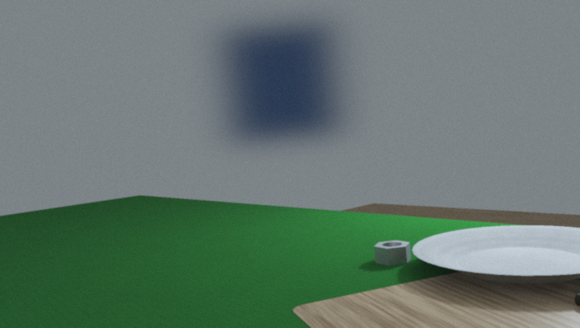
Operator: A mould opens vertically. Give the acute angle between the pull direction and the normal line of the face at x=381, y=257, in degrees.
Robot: 90
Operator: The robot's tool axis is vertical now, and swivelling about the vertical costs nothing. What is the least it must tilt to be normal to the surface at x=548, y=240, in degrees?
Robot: 20
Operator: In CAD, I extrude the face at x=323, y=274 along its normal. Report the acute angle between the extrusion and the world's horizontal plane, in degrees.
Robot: 90
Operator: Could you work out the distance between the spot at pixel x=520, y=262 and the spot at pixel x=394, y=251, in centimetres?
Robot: 13
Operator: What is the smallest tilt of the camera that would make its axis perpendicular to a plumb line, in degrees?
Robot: 3
